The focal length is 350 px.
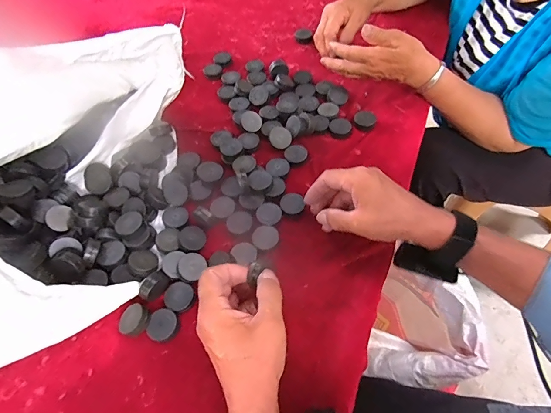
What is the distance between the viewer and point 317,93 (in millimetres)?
579

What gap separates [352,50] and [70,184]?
447mm

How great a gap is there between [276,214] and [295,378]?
0.19 m

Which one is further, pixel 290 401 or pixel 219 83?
pixel 219 83

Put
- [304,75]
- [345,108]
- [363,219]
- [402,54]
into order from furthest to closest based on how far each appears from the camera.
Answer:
[304,75]
[345,108]
[402,54]
[363,219]

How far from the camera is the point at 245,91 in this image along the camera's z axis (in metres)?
0.59

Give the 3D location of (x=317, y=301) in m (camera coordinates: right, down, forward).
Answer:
(0.048, 0.107, 0.387)

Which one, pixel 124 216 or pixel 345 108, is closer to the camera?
pixel 124 216

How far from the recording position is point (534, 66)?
497 millimetres

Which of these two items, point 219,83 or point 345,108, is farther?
point 219,83

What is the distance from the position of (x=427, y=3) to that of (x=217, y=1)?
467 millimetres

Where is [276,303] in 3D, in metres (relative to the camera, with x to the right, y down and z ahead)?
(0.001, 0.086, 0.306)

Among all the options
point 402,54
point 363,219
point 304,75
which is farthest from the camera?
point 304,75

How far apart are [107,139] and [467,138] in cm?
57.4

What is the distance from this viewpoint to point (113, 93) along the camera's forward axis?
0.50 meters

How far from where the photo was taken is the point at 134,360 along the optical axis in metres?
0.36

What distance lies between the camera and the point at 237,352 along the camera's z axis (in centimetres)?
28.5

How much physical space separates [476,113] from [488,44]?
14.2 centimetres

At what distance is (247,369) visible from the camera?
0.28 metres

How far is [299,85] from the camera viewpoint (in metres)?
0.59

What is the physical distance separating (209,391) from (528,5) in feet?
2.24

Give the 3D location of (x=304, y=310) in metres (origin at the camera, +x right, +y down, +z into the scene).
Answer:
(0.032, 0.114, 0.380)

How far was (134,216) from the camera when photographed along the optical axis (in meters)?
0.42
